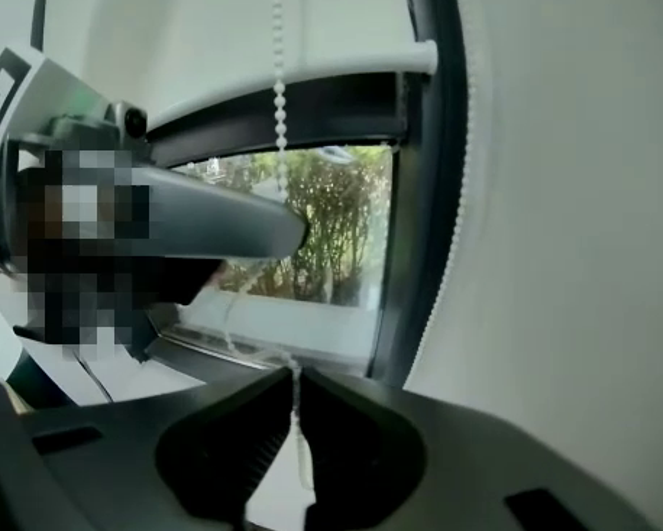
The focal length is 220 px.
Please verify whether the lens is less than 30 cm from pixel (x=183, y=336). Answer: No.
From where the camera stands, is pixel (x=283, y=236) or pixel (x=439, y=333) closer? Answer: Pixel (x=283, y=236).
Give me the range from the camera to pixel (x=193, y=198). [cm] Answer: 6.3 cm.
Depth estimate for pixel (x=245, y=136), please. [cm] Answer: 21.0 cm.
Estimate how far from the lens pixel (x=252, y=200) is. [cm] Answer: 7.6 cm.
